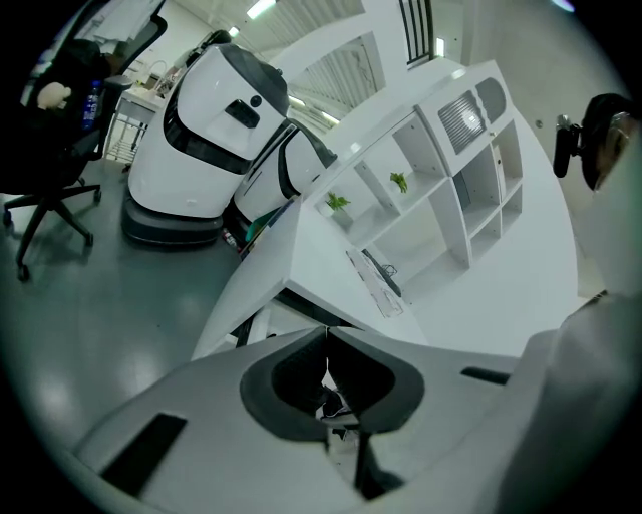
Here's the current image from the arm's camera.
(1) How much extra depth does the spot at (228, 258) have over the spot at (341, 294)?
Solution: 75.6 cm.
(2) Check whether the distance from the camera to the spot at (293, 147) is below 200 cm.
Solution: Yep.
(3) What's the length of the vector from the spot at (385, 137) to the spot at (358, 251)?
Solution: 38.9 cm.
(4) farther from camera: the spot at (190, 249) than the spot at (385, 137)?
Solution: Yep.
